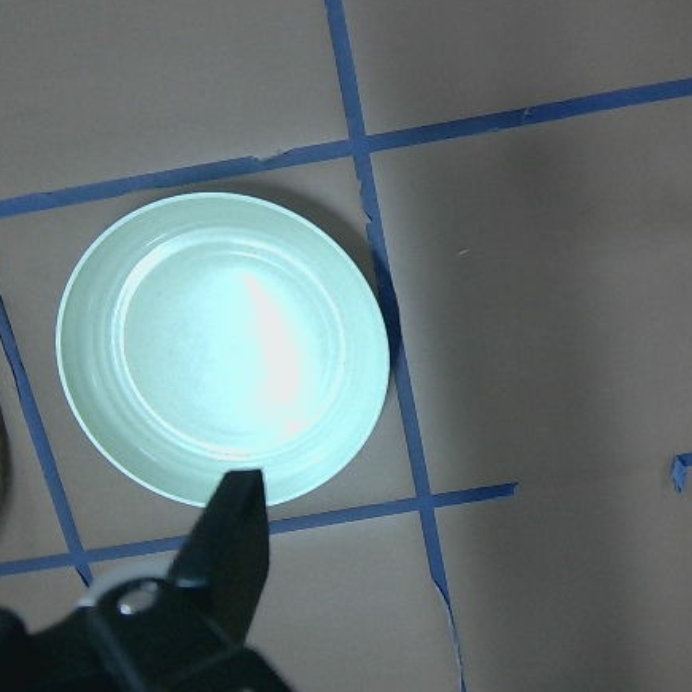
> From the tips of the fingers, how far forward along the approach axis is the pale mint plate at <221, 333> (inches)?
approximately 11.6 in
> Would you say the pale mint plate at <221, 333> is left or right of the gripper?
left
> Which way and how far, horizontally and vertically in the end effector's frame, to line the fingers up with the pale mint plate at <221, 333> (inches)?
5.9 in left, then 1.6 in down
